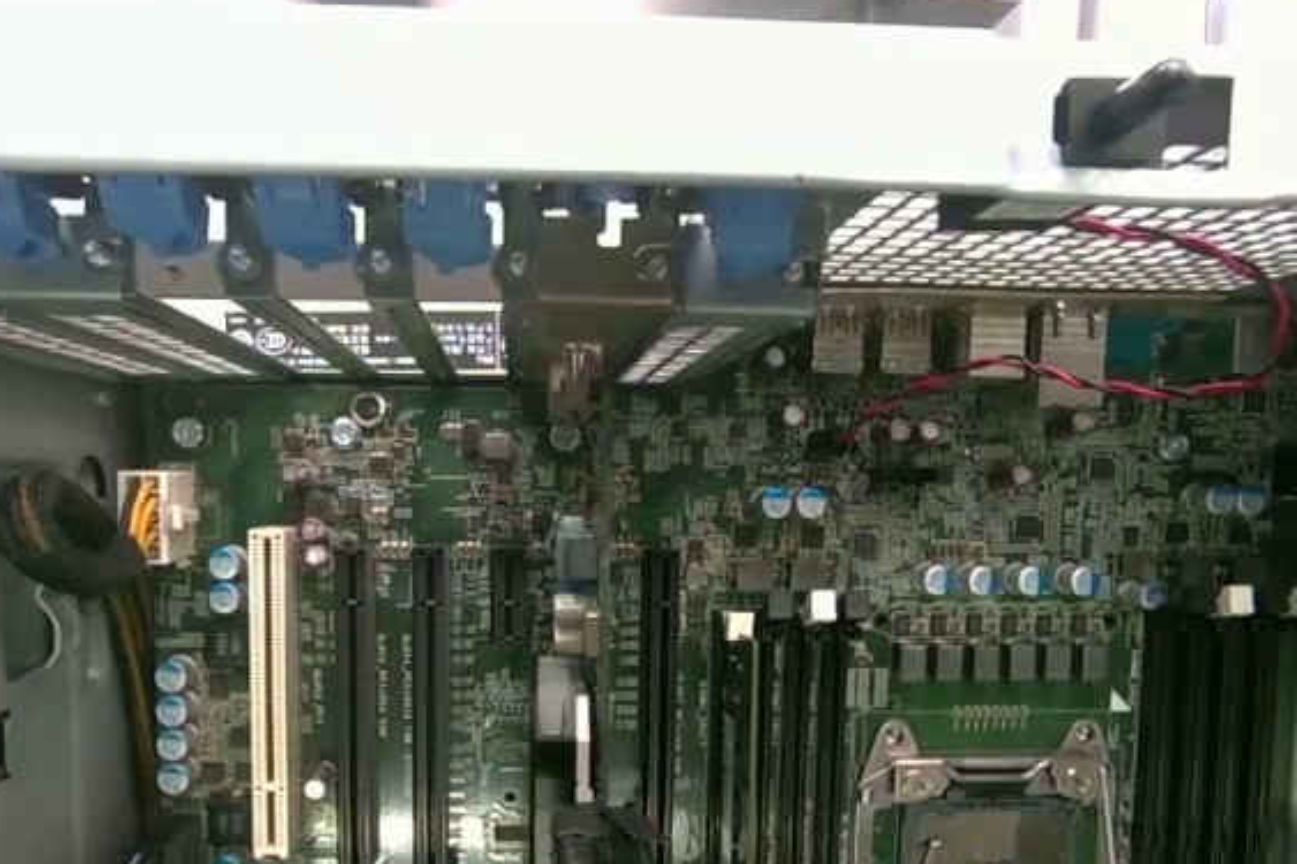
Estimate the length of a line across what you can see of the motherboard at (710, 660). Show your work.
Physical size: about 27.4 cm
Edge pixels: (158, 636), (1140, 680)
Apparent size = sqrt((1140 - 158)^2 + (680 - 636)^2) = 983 px
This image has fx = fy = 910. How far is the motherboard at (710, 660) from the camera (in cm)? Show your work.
Distance from the camera = focal length * physical size / apparent size = 910 * 27.4 / 983 = 25.4 cm
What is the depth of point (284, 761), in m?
0.23
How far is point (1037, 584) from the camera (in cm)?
25.0
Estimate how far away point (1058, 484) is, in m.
0.25
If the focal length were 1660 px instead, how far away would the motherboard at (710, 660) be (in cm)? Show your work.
Distance from the camera = focal length * physical size / apparent size = 1660 * 27.4 / 983 = 46.3 cm
